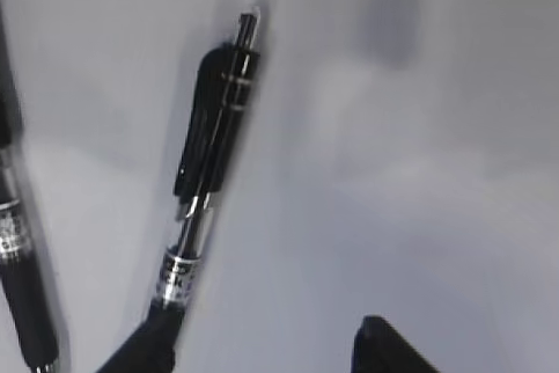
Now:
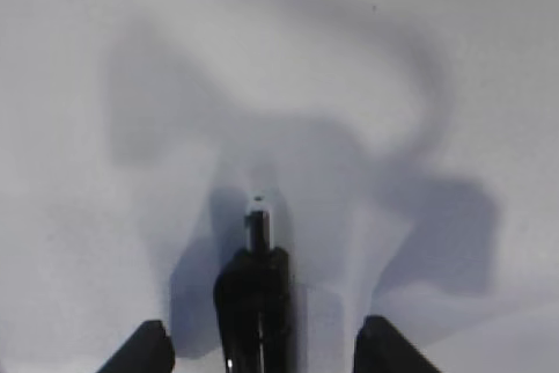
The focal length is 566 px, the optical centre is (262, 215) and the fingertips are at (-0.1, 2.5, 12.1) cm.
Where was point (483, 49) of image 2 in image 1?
out of view
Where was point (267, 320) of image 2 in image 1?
[231, 91]
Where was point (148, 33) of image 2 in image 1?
out of view
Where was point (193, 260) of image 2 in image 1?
[190, 39]
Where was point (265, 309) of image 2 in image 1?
[233, 83]
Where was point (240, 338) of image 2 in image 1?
[206, 102]
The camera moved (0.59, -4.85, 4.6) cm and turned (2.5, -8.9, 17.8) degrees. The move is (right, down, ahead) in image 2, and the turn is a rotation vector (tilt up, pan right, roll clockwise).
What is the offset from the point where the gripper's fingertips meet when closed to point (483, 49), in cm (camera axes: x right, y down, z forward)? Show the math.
Match in image 1: out of view, so can't triangulate
Depth by eye ≈ 10.6 cm
Right of the camera = (x - centre x) * depth / focal length = (483 - 262) * 10.6 / 566 = 4.1 cm
Down from the camera = (y - centre y) * depth / focal length = (49 - 215) * 10.6 / 566 = -3.1 cm
Offset = (right, down, depth) - fingertips = (4.1, -3.1, 10.6) - (-0.1, 2.5, 12.1) = (4.2, -5.6, -1.5) cm
Would the fingertips close on that exact spot? no
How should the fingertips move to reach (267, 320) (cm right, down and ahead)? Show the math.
Match in image 1: (231, 91)
Lens distortion: small
Without the rotation = (231, 91) rotated by (-2.5, 8.9, -17.8) degrees = (285, 118)
Parallax in y = 118 - 320 = -202 px
Pixels from centre = 118 - 215 = -97 px
Depth = (focal length * move down - pixels from centre * move ahead) / parallax = (566 * (-4.85) - (-97) * 4.6) / (-202) = (-2745.1 - (-446.2)) / (-202) = -2298.9 / (-202) = 11.4 cm
Right of the camera = (x - centre x) * depth / focal length = (267 - 262) * 11.4 / 566 = 0.1 cm
Down from the camera = (y - centre y) * depth / focal length = (320 - 215) * 11.4 / 566 = 2.1 cm
Offset = (right, down, depth) - fingertips = (0.1, 2.1, 11.4) - (-0.1, 2.5, 12.1) = (0.2, -0.4, -0.7) cm
Would the fingertips close on that exact spot? yes
